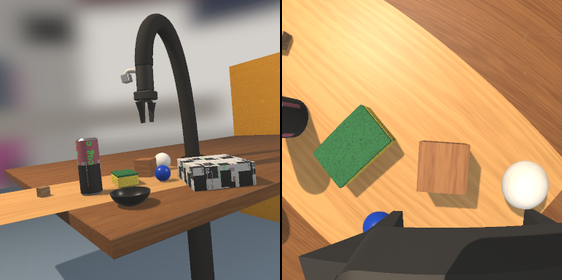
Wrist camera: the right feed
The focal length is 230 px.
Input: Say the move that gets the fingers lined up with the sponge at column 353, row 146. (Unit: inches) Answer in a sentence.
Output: To point right at the sponge at column 353, row 146, I need to shift 4.5 inches left and 1.3 inches up.
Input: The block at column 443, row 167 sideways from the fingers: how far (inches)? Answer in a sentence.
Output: Lining my fingers up with the block at column 443, row 167 takes a sideways move of 0.5 inches left.
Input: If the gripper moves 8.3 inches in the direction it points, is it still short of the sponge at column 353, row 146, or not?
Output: nope
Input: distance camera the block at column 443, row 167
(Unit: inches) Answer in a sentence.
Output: The distance between the lens and the block at column 443, row 167 is 9.3 inches.
